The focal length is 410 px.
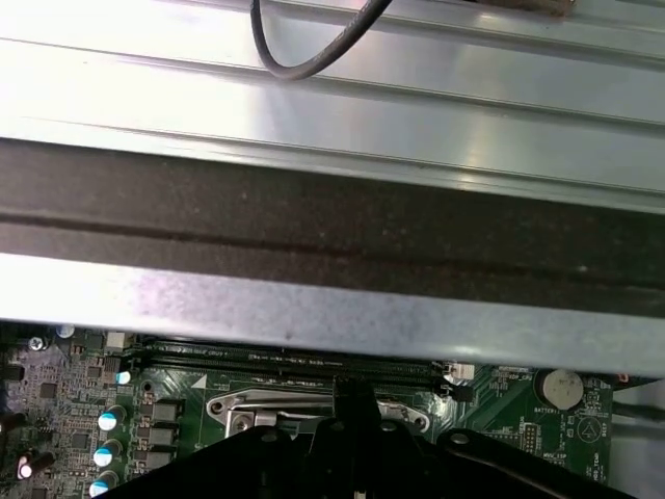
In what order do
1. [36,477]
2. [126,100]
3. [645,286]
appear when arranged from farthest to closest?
[126,100] > [36,477] > [645,286]

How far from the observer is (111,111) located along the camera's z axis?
0.732 feet

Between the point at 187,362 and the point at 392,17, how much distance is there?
0.707 ft

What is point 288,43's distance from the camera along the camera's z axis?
229mm

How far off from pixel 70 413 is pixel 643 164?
33.7 cm

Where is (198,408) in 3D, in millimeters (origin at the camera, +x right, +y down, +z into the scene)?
(-61, 70, 189)

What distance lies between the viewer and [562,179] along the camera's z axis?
241 millimetres

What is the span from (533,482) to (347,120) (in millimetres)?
197

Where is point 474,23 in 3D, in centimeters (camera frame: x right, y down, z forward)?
(8.4, -13.7, 23.8)

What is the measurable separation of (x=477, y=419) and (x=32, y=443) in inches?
8.09

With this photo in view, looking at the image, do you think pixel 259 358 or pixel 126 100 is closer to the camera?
pixel 259 358

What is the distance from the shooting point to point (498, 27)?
0.239m

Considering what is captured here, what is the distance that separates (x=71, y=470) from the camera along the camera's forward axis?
7.22 inches

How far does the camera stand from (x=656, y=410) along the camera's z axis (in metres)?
0.221

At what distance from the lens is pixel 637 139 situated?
24.5 cm

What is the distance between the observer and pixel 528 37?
241mm

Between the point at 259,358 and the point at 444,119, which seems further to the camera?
the point at 444,119

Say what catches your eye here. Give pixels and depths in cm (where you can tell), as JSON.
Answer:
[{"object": "ribbed aluminium counter", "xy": [436, 115], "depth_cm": 23.7}, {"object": "black cable", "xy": [320, 62]}]
